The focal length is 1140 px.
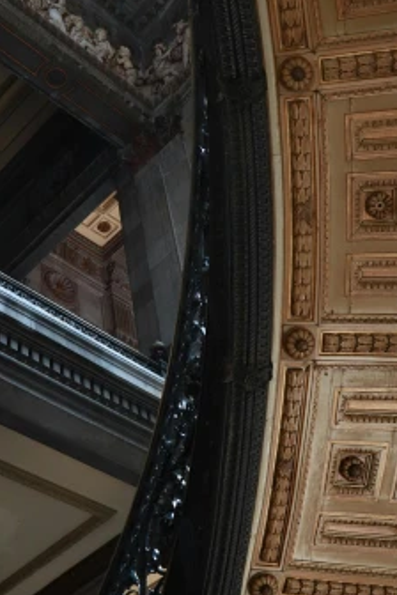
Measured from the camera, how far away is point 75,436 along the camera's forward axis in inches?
367

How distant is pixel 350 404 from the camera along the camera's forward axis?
169 inches

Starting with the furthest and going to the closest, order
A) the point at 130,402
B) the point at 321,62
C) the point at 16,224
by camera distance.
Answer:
the point at 16,224, the point at 130,402, the point at 321,62

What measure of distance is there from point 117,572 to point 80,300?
11160mm

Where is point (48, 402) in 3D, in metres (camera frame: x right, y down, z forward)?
(-1.20, 0.84, 9.03)

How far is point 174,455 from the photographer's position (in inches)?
188

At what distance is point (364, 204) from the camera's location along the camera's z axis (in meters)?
4.14

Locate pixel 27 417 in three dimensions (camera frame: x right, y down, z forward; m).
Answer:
(-1.37, 0.96, 9.07)

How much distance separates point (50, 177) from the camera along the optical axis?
1413cm

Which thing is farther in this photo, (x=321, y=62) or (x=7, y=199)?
(x=7, y=199)

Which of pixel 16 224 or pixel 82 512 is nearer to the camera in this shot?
pixel 82 512

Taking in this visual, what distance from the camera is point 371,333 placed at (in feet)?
13.9

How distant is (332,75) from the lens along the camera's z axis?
3998mm

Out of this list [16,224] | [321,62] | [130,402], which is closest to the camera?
[321,62]

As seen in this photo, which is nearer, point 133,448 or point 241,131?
point 241,131

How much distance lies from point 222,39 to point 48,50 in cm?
894

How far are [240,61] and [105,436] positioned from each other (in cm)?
583

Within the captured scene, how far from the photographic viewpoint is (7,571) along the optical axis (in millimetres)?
10963

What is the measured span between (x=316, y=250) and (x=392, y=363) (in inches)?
20.1

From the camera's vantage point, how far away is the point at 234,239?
418 centimetres

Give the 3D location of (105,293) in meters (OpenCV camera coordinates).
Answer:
(-1.34, -0.06, 16.36)

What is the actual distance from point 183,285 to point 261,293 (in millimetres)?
839

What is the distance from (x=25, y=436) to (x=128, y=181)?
14.6 feet
